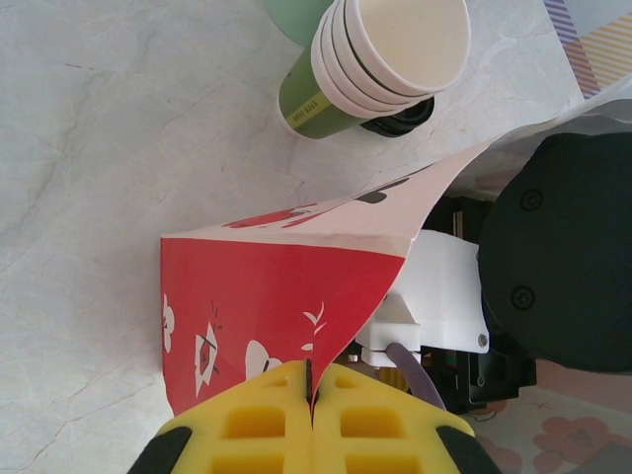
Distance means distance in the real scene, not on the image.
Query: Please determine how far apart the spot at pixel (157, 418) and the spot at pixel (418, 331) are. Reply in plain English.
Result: About 241 mm.
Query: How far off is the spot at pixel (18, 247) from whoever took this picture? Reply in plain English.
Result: I'd say 265 mm.
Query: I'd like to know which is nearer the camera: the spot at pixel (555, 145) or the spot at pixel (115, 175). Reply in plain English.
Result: The spot at pixel (555, 145) is nearer the lens.
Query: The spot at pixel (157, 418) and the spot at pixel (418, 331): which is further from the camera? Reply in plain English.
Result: The spot at pixel (157, 418) is the more distant one.
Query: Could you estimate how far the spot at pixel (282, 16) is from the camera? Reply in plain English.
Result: Roughly 359 mm.
